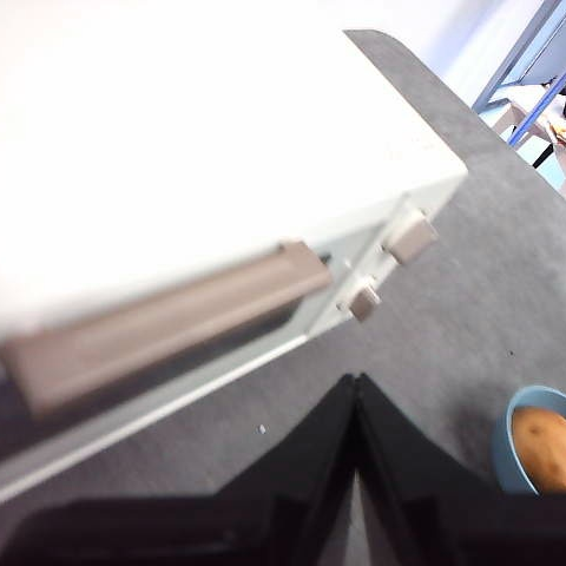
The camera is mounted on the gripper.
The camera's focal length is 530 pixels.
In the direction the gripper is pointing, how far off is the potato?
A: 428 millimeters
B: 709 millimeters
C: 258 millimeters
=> C
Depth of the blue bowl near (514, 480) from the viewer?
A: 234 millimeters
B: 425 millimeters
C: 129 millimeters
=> B
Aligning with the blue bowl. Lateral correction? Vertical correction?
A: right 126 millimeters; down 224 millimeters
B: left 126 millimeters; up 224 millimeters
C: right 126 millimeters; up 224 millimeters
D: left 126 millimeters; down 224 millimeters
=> A
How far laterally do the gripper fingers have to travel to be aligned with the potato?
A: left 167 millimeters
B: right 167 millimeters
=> B
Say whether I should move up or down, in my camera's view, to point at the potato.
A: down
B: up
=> A
